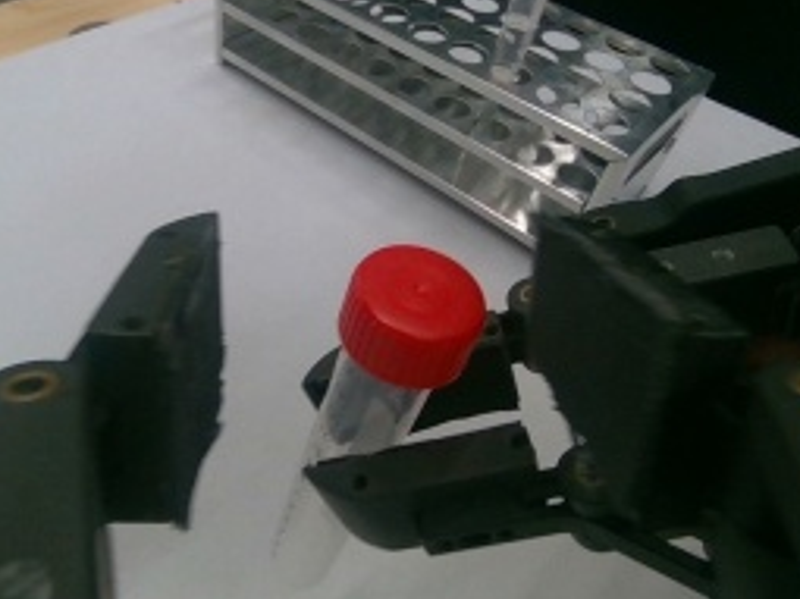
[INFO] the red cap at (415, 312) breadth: 2.1cm
